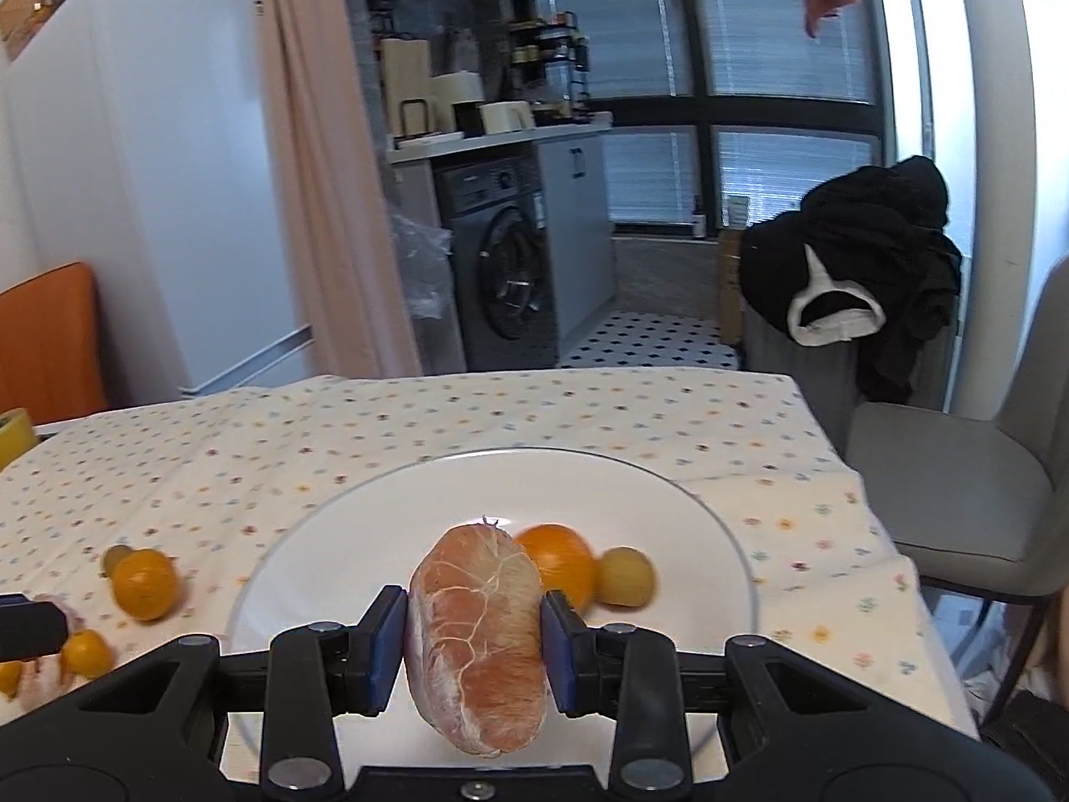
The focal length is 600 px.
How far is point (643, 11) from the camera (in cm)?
204.9
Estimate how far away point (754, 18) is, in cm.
180.5
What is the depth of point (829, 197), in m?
0.890
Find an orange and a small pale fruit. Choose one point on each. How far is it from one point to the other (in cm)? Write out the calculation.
Orange: pixel (565, 559), depth: about 23.3 cm
Small pale fruit: pixel (627, 577), depth: about 23.8 cm
Offset across the image: about 2.9 cm
Depth offset = 23.8 - 23.3 = 0.5 cm
Distance = sqrt(offset across the image^2 + depth offset^2) = sqrt(2.9^2 + 0.5^2) = 2.9 cm
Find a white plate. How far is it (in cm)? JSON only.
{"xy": [372, 534], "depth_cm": 29.1}
